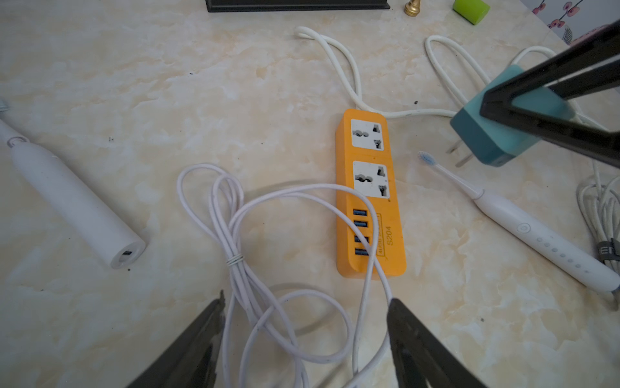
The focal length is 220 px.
**Given the spot at pixel (345, 29) and the spot at pixel (470, 355), return the one closer to the camera.**
The closer one is the spot at pixel (470, 355).

**Given the spot at pixel (220, 16) and the spot at pixel (224, 118), return the one closer to the camera.**
The closer one is the spot at pixel (224, 118).

**Given the spot at pixel (396, 89) and the spot at pixel (325, 192), return the one closer to the camera.**
The closer one is the spot at pixel (325, 192).

**Estimate depth: the spot at pixel (556, 165). In inches, please.**
Looks like 11.5 inches.

